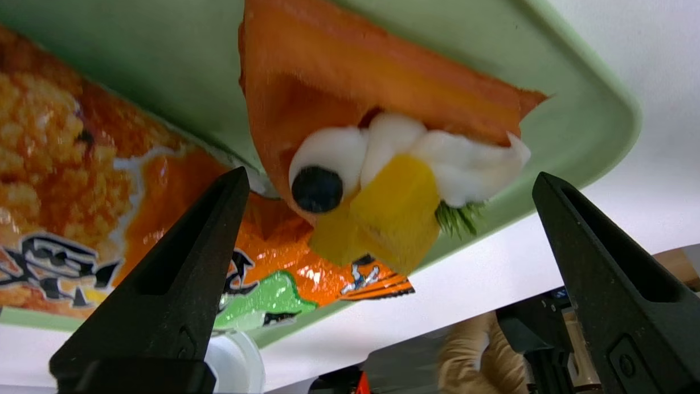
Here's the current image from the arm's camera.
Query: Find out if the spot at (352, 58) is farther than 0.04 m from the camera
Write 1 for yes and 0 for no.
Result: 1
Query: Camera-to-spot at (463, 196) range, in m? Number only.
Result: 0.098
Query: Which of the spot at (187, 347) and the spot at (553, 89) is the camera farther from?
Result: spot at (553, 89)
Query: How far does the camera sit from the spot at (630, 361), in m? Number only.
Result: 0.071
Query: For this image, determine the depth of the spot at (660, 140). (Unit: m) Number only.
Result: 0.146
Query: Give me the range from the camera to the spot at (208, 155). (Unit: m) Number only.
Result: 0.129
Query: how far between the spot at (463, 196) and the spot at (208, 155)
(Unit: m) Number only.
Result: 0.086
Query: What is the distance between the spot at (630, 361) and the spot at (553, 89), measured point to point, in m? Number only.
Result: 0.090
